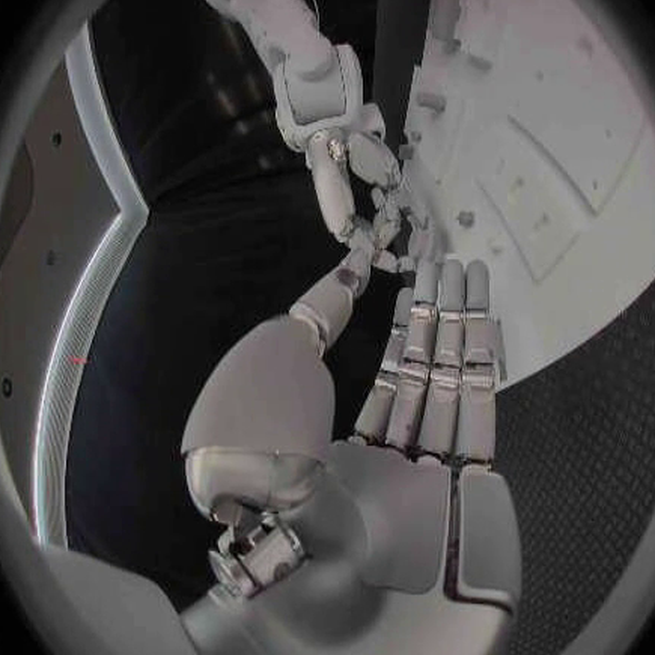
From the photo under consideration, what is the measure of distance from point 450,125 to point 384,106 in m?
0.369

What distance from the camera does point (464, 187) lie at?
0.623 feet

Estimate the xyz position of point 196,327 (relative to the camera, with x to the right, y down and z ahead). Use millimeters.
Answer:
(-595, 1, 828)

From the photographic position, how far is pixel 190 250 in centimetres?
109.8

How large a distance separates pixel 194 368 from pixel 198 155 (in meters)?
1.300

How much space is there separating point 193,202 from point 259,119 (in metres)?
0.782

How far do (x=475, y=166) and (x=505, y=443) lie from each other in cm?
24.8

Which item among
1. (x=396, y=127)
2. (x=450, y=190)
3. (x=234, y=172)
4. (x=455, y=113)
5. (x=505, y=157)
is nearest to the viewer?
(x=505, y=157)

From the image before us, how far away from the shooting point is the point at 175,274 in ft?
3.298

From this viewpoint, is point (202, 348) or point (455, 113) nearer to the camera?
point (455, 113)

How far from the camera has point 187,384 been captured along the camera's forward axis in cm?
70.5

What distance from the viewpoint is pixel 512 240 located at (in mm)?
133

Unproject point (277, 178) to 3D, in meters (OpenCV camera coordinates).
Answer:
(-0.387, -0.897, 1.375)

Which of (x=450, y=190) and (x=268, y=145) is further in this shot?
(x=268, y=145)

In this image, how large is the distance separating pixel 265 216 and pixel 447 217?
3.768ft

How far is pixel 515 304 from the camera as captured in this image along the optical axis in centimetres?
14.0

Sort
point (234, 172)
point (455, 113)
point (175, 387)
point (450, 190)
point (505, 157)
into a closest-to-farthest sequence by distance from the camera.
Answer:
point (505, 157)
point (455, 113)
point (450, 190)
point (175, 387)
point (234, 172)

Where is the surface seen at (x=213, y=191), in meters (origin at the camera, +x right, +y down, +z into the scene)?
(-0.953, -0.881, 1.405)

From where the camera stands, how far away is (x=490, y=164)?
138 millimetres

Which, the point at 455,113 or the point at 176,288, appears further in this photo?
the point at 176,288

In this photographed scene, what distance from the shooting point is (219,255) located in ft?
3.415

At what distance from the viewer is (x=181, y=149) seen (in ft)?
3.568

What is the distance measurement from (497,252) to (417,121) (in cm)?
22.7
